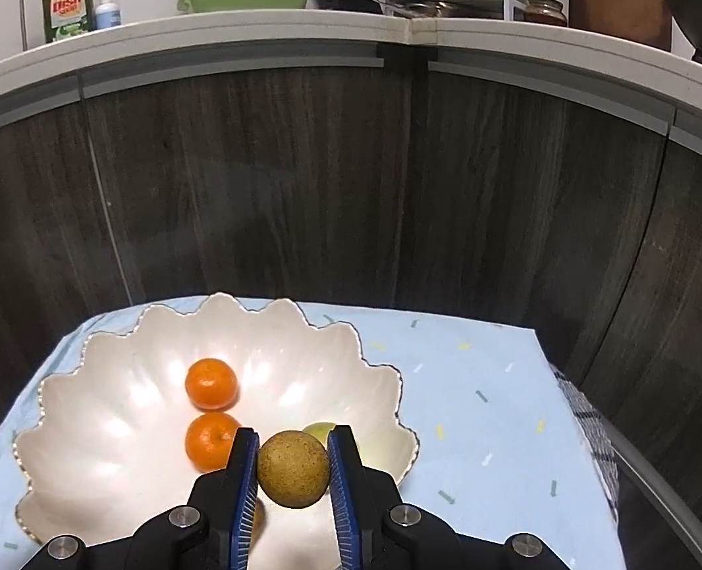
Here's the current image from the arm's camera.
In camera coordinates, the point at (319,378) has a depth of 32.9 cm.
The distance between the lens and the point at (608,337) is 37.8 cm.
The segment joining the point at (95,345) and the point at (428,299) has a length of 50.7 cm.
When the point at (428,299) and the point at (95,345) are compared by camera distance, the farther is the point at (428,299).
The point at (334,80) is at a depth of 49.8 cm.
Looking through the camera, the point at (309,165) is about 54.2 cm away.
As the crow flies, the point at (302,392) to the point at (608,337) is 33.1 cm.
